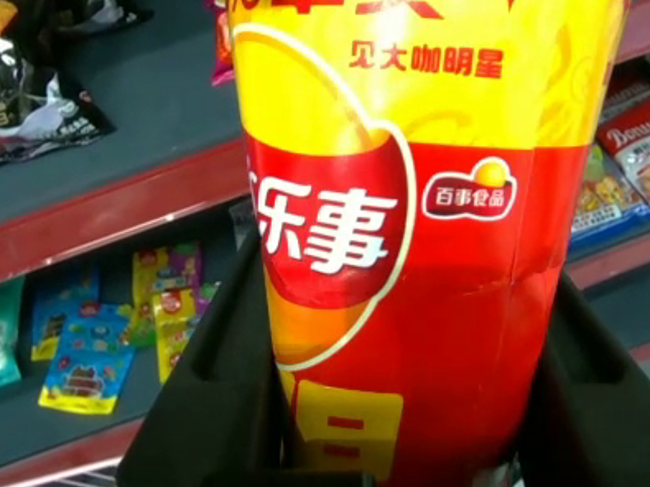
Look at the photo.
Query: ok so the point at column 458, row 303 and the point at column 119, row 55, which one is further away from the camera in this shot
Result: The point at column 119, row 55.
Query: Is the point at column 640, row 96 nearer to the camera than the point at column 195, row 68, or the other way round?
Result: The point at column 195, row 68.
Query: What's the depth to the point at column 413, row 257?
Result: 6.3 centimeters.
Query: Report the depth value at the point at column 10, row 158.
Result: 40.3 centimeters.
Query: Can you tell how far the point at column 213, row 117 is from the camera?
Result: 38.6 centimeters.
Query: What's the spatial distance between the point at column 195, row 68 and the point at column 10, row 158?
Result: 15.5 centimeters.
